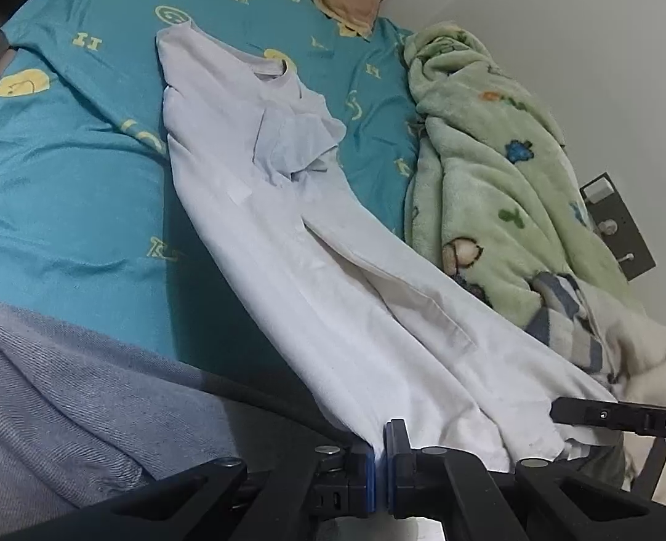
In this image, the depth of point (577, 18) is roughly 106.0 cm.
In this image, the depth of point (430, 60) is roughly 105.3 cm.
In this image, the depth of point (594, 202) is roughly 93.9 cm.
